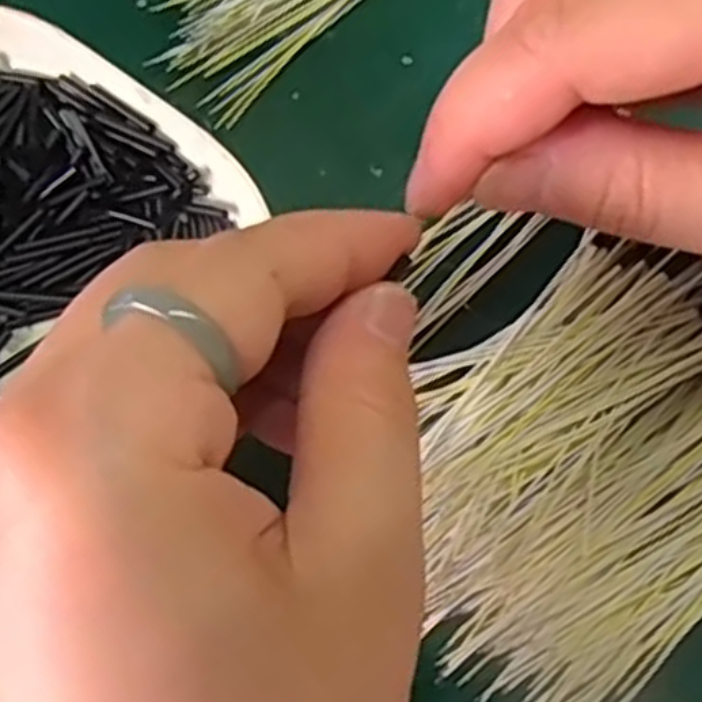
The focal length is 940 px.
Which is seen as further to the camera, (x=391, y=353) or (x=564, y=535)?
(x=564, y=535)

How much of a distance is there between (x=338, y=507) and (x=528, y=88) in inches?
2.58

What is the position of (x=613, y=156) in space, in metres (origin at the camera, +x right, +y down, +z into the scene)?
(0.041, -0.030, 0.146)

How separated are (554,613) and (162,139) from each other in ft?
0.454

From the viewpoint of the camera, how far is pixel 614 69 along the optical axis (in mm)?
130

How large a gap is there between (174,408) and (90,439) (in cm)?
1.1

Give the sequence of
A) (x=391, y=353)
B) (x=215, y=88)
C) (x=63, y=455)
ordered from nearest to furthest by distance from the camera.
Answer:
(x=63, y=455)
(x=391, y=353)
(x=215, y=88)

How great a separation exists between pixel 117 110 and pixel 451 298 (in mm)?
93

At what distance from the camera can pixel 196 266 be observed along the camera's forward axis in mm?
126

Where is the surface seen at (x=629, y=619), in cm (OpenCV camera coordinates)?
(5.7, 5.5, 19.6)

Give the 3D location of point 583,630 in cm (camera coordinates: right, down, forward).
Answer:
(4.7, 5.7, 19.5)

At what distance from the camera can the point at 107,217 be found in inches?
8.75

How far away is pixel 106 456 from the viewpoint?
0.106 metres

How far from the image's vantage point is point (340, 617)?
0.395 ft

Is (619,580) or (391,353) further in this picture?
(619,580)

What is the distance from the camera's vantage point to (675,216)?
0.482 feet

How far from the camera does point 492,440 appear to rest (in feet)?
0.659

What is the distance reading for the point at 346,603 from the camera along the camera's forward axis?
122 millimetres

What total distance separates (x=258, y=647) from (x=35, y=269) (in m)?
0.138

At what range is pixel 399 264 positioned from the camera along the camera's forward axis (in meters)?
0.156

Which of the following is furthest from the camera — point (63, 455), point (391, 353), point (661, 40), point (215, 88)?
point (215, 88)

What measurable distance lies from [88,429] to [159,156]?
12.9cm

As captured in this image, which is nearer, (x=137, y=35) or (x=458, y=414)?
(x=458, y=414)
